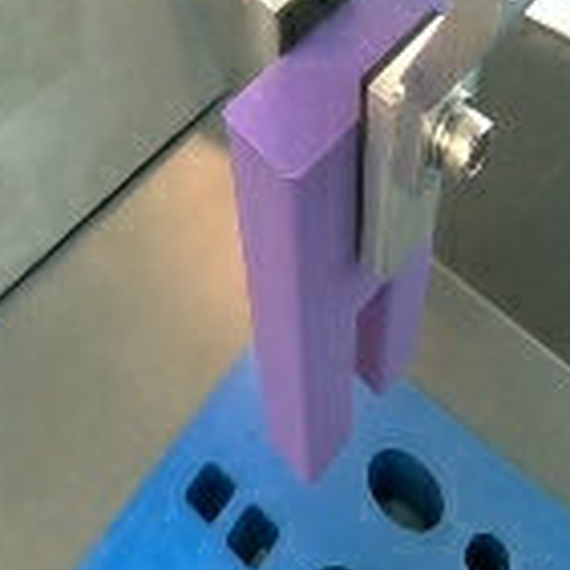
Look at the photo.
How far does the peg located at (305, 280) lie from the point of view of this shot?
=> 13.7 cm.
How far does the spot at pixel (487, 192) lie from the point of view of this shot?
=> 42.2 cm.
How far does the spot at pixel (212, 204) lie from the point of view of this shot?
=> 52.8 cm.
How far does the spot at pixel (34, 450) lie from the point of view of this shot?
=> 43.0 cm.
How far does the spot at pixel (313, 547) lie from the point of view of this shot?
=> 32.9 cm.
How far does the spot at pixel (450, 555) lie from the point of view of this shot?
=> 31.9 cm.
